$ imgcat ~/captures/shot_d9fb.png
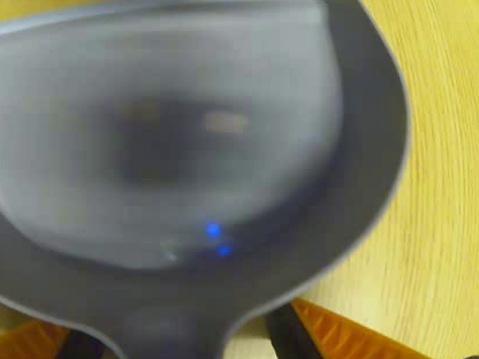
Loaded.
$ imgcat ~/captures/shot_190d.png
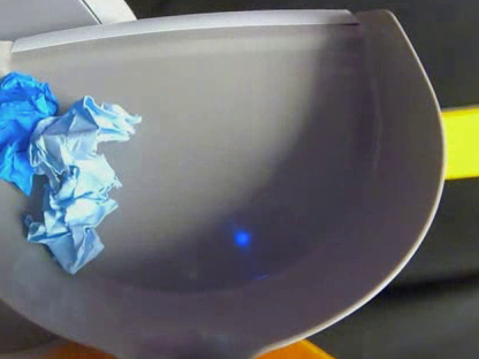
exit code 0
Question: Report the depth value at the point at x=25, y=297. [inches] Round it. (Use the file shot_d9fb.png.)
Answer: Maybe 4 inches.

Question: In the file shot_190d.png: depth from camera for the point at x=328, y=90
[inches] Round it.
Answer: That's 7 inches.

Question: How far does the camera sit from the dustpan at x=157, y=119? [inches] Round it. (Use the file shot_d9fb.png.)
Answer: Estimated at 6 inches.

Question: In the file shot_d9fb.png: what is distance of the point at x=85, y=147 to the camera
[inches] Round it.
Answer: Maybe 6 inches.

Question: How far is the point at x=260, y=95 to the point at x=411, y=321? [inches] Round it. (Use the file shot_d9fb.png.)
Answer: Close to 5 inches.

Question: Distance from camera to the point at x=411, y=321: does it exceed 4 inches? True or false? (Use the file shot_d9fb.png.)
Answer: True

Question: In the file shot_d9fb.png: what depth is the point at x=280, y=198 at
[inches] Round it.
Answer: Its depth is about 6 inches.

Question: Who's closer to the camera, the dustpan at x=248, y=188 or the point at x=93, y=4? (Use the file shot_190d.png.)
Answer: The dustpan at x=248, y=188, I think.

